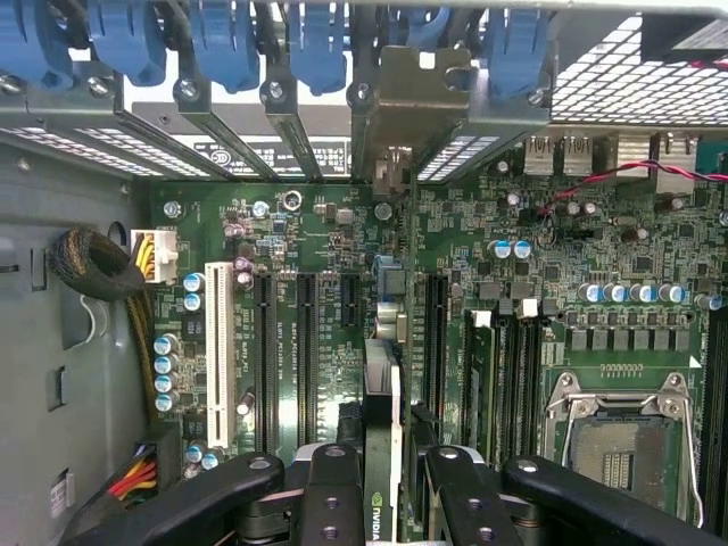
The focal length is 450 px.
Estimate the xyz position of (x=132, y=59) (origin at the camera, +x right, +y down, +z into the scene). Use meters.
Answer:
(-0.048, -0.046, 0.093)

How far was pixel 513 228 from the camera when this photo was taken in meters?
0.217

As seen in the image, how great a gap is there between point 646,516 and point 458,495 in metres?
0.033

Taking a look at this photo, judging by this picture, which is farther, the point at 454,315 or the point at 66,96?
the point at 454,315

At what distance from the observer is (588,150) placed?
0.655 ft

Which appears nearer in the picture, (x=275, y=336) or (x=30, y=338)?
(x=30, y=338)

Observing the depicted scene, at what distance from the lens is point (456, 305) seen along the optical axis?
8.61 inches

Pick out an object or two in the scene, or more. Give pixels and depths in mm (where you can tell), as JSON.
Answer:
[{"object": "gpu", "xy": [380, 444]}, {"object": "empty processor socket", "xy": [620, 438], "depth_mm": 224}, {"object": "green board", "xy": [569, 342], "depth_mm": 221}]

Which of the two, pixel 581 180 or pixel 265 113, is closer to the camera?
pixel 265 113

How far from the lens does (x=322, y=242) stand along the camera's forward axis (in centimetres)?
21.5

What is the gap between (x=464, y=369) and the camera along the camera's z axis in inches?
8.68

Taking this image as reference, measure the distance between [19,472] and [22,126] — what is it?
0.106 meters

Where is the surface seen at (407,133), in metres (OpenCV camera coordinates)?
(0.012, -0.039, 0.121)

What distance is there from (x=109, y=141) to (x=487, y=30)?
4.33 inches

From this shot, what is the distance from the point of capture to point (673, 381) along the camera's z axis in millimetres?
224

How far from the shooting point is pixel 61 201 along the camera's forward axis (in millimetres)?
157

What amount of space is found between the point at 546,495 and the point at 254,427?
15.9cm

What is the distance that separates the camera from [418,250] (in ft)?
0.711
